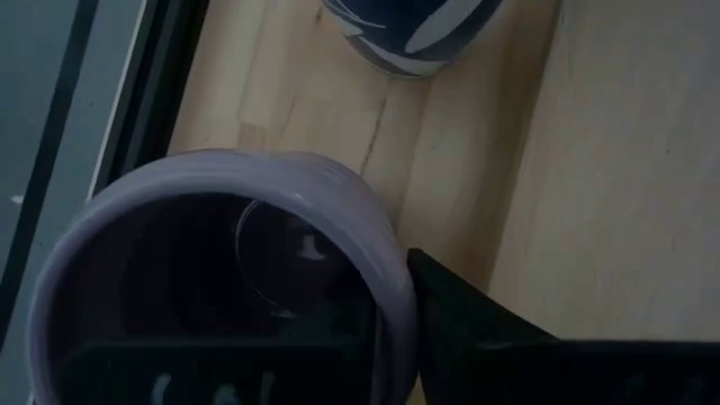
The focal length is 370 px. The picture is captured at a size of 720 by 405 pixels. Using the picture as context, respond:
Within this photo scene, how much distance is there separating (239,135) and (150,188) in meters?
0.092

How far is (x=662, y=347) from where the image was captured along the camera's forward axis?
3.5 cm

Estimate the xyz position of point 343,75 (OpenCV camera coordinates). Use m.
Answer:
(-0.008, -0.057, 0.161)

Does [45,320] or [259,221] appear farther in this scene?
[259,221]

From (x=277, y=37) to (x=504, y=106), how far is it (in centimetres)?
10.4

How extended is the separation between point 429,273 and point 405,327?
0.051ft

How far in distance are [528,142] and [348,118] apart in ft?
0.241

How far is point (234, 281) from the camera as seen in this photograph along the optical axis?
145mm

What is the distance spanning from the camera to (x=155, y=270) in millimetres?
119

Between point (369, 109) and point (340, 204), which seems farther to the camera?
point (369, 109)

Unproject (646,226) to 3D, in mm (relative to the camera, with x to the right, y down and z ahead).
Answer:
(94, 7, 120)

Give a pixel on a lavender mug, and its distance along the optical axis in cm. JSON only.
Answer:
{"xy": [249, 185], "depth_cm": 7.5}

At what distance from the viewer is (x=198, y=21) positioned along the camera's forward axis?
172 mm

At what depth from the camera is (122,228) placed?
0.306 ft

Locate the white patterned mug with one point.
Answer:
[411, 33]

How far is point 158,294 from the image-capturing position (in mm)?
120

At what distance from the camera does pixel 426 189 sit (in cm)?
15.2

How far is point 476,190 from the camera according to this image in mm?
149

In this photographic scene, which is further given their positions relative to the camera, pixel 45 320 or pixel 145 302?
pixel 145 302
